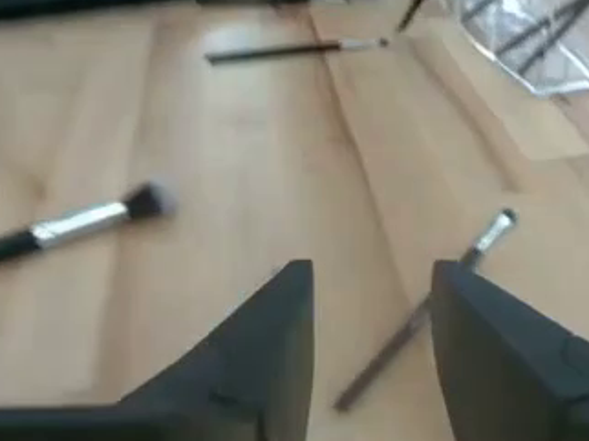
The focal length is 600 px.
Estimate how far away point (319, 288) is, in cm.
27.6
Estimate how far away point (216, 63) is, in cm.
45.6
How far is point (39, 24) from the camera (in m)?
0.537
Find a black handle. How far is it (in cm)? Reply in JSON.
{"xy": [15, 244], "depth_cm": 30.0}
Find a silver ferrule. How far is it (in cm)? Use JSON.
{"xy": [59, 229], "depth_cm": 30.9}
